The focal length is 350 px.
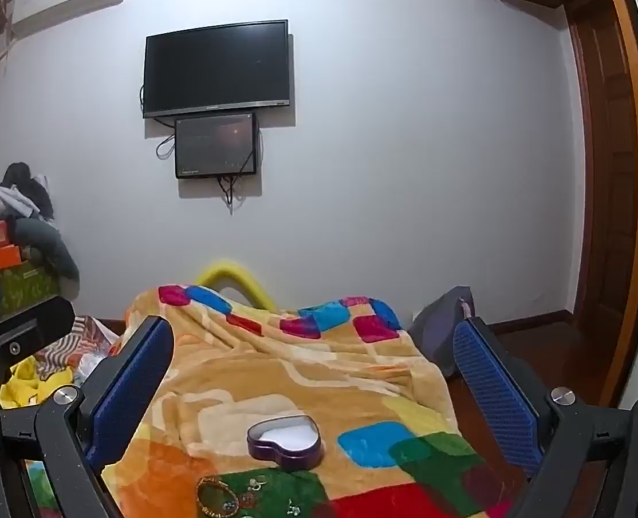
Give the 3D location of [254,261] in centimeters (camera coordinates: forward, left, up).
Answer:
(171.0, 31.4, -1.3)

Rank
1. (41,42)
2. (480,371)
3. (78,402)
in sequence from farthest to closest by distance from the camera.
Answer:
(41,42), (480,371), (78,402)

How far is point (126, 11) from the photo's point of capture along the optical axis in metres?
1.368

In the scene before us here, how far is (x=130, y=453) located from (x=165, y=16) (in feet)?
6.295

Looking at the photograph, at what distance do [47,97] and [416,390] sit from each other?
2.262 meters

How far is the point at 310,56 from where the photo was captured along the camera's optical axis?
1.504 meters

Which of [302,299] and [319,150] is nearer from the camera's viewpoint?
[319,150]

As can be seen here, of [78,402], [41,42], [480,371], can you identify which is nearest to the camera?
[78,402]

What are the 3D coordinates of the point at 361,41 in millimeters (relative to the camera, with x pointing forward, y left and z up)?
(1497, -219, 1064)

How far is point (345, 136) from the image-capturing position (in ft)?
5.252

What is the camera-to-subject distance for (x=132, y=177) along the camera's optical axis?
158.2 cm

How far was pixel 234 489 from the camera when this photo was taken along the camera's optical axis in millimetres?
356

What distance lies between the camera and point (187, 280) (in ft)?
5.617

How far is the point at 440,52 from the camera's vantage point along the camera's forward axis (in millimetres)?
1526

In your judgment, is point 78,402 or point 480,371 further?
point 480,371

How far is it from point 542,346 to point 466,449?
1.677 meters

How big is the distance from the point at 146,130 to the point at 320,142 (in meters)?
0.877

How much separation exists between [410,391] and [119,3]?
2229 mm

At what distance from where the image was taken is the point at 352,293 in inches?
69.83

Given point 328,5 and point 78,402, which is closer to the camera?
point 78,402

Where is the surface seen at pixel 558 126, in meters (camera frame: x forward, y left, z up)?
(1.643, -1.436, 0.747)

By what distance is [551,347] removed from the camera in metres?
1.664

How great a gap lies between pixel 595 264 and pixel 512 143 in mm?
884
